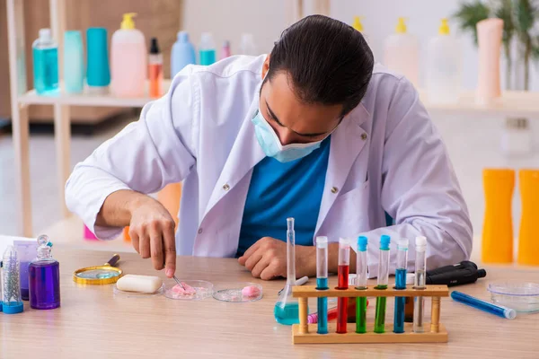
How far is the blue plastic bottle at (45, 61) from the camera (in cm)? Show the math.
Endpoints: (44, 28), (46, 93)
Real size ≈ 16.3 cm
Size in pixels = √((46 − 44)² + (93 − 28)²) = 65 px
Focal length ≈ 1500 px
Depth = focal length × real size / size in pixels = 1500 × 16.3 / 65 = 376.2 cm
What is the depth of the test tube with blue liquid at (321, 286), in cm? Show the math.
Endpoints: (322, 236), (321, 334)
Real size ≈ 15.3 cm
Size in pixels = √((322 − 321)² + (334 − 236)²) = 98 px
Depth = focal length × real size / size in pixels = 1500 × 15.3 / 98 = 234.2 cm
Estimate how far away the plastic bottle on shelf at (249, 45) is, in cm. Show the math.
Endpoints: (248, 33), (248, 55)
Real size ≈ 5.5 cm
Size in pixels = 55 − 33 = 22 px
Depth = focal length × real size / size in pixels = 1500 × 5.5 / 22 = 375.0 cm
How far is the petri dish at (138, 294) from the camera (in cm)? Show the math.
Endpoints: (112, 291), (165, 289)
Real size ≈ 8.9 cm
Size in pixels = √((165 − 112)² + (291 − 289)²) = 53 px
Depth = focal length × real size / size in pixels = 1500 × 8.9 / 53 = 251.9 cm
